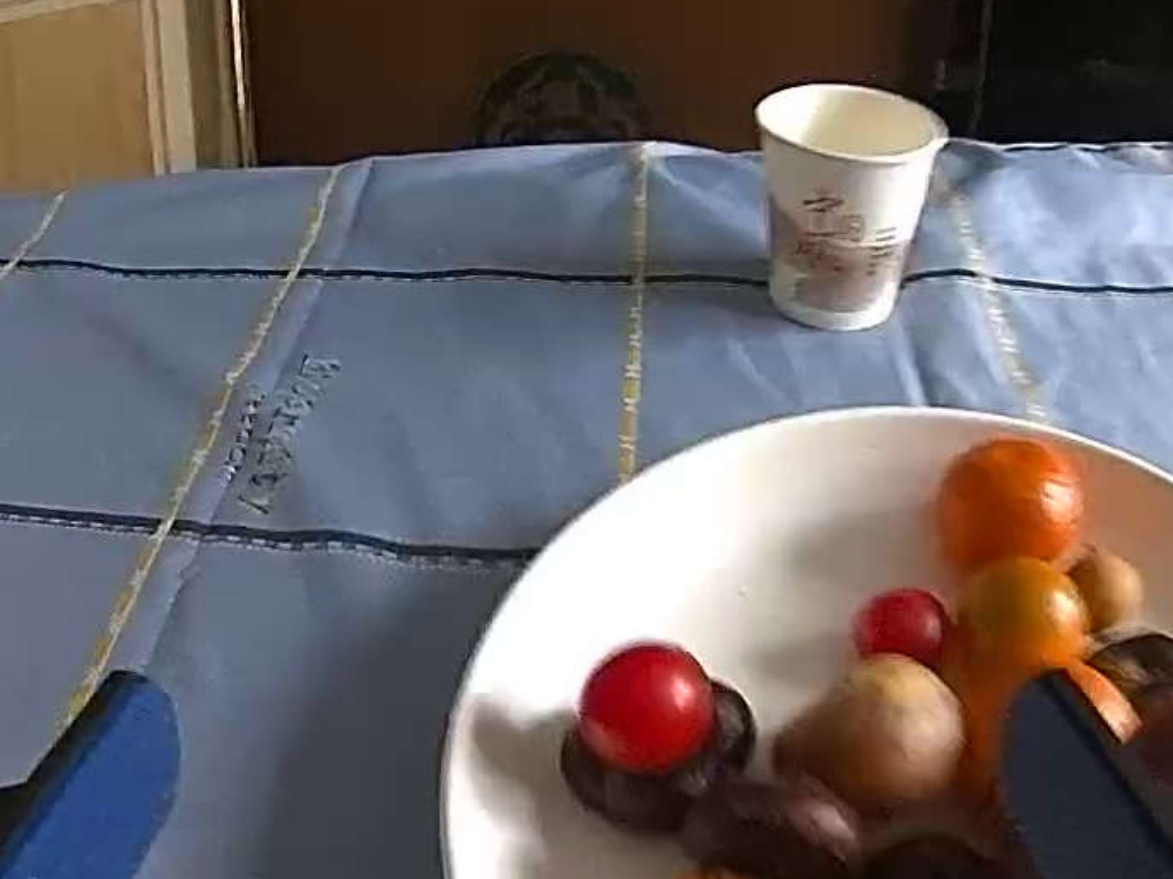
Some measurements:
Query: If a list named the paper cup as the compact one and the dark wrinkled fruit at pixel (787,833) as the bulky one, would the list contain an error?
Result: yes
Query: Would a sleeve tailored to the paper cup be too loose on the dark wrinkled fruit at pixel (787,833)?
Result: yes
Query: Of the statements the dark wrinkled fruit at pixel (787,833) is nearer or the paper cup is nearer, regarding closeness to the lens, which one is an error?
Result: the paper cup is nearer
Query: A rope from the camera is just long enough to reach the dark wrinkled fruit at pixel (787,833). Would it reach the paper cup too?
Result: no
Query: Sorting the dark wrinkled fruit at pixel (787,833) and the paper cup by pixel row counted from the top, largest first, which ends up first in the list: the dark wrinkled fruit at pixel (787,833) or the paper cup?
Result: the dark wrinkled fruit
